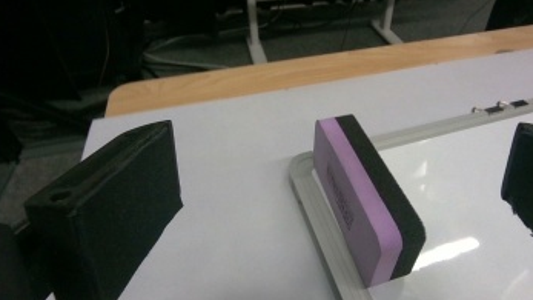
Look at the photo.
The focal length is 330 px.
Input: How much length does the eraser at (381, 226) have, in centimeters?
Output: 10.7 cm end to end.
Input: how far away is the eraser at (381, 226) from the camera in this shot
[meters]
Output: 0.174 m from the camera.
